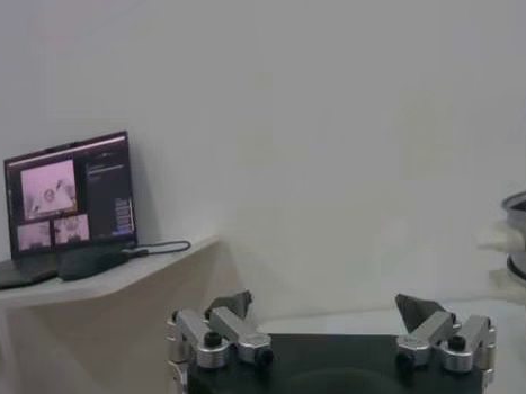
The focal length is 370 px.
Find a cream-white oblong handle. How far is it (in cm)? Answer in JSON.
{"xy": [502, 239], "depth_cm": 39.8}
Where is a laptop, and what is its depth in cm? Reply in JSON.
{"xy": [69, 190], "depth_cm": 88.3}
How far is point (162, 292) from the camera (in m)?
0.877
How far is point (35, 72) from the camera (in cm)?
91.0
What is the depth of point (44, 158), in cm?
90.7
